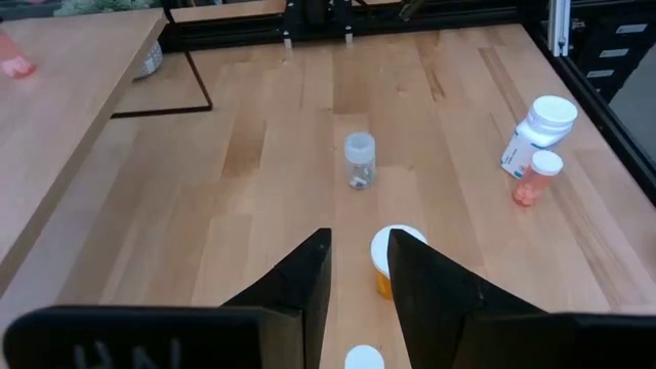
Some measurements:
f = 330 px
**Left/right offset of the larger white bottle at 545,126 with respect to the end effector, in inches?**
Right by 8 inches.

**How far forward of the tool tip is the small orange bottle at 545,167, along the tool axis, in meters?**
Approximately 0.20 meters.

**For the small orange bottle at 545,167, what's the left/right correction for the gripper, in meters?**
Right by 0.19 meters.

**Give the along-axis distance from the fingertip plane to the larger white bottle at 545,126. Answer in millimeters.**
Approximately 223 millimeters.

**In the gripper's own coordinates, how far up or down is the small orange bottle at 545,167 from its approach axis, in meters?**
Down by 0.03 meters.

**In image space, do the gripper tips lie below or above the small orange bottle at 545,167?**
Below.

